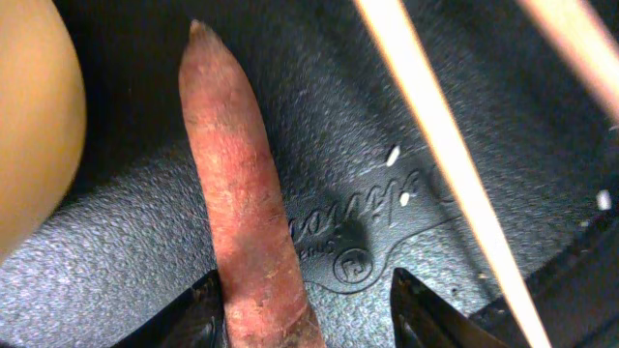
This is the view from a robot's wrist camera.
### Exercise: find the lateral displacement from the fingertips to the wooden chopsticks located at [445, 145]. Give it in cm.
right by 3.4 centimetres

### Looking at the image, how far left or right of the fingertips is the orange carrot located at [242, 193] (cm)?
left by 1.7 centimetres

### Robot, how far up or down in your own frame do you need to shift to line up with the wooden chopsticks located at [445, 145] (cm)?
up by 4.5 centimetres

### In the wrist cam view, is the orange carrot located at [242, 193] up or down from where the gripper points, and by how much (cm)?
up by 3.0 centimetres

